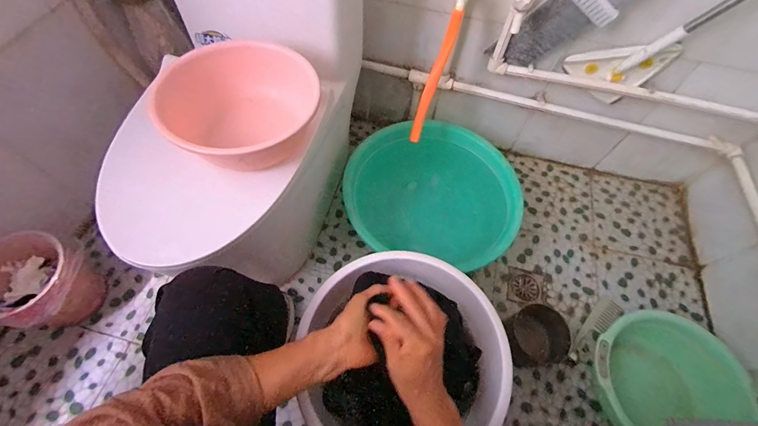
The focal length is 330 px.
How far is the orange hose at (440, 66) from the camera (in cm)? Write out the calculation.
Edge pixels: (460, 8), (411, 142)
True span ≈ 34.8 cm
Span in the image = √((460 - 411)² + (142 - 8)²) = 143 px
Distance = focal length × true span / span in the image = 330 × 34.8 / 143 = 80.3 cm
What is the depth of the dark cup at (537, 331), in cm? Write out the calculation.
Edge pixels: (507, 335), (571, 335)
True span ≈ 16.4 cm
Span in the image = 571 - 507 = 64 px
Distance = focal length × true span / span in the image = 330 × 16.4 / 64 = 84.6 cm
